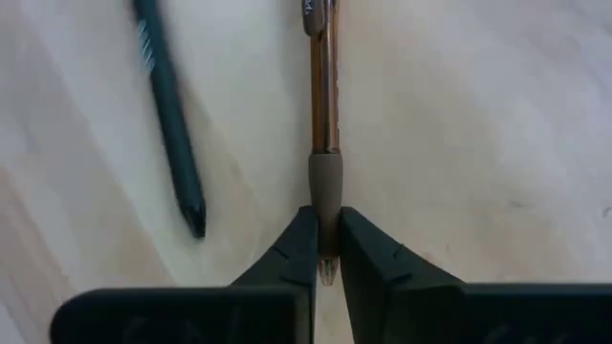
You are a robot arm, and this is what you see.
> So how far away from us is pixel x=40, y=260 in this picture, in m? Round it. Return JSON.
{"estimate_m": 0.12}
> how far is pixel x=251, y=45 from pixel x=114, y=149 in real life
(Unit: m) Round it. Return JSON.
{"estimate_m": 0.06}
> Looking at this photo, what's the depth of pixel x=484, y=30, in m? Round it. Return JSON.
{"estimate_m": 0.09}
> What distance is pixel x=373, y=32 from the camera at, in m? Round it. Return JSON.
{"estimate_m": 0.10}
> What distance is there between pixel x=373, y=32 and pixel x=492, y=24, in m? Round it. Return JSON.
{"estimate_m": 0.04}
> depth from camera for pixel x=251, y=45
(Unit: m) Round it. Return JSON.
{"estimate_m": 0.10}
> Along the viewing direction, how far away is pixel x=459, y=46, in m? Round it. Return JSON.
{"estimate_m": 0.10}
> distance from pixel x=484, y=30 to pixel x=40, y=260, in m? Round it. Return JSON.
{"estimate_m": 0.17}
